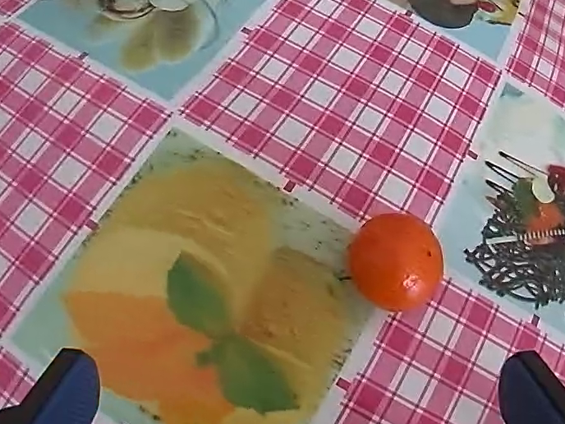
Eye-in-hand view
Of the two sideways gaps around the small orange located at (x=396, y=256), is the gap to the left border the larger one?
Answer: yes
Which side of the frame, left or right, holds the small orange located at (x=396, y=256)?
Answer: right
